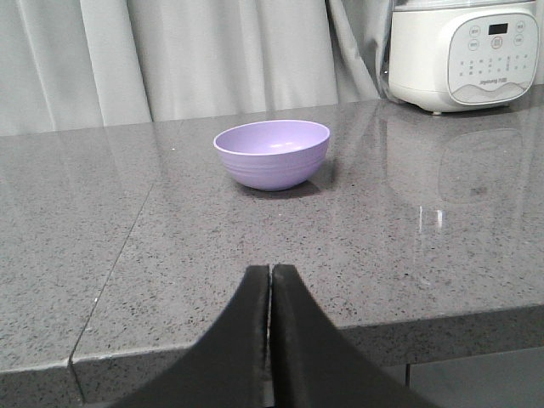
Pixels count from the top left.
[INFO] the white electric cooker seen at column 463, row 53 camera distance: 63.7 cm
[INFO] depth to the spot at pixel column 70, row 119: 84.3 cm
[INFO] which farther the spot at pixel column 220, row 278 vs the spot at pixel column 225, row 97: the spot at pixel column 225, row 97
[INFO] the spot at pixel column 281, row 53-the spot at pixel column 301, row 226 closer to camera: the spot at pixel column 301, row 226
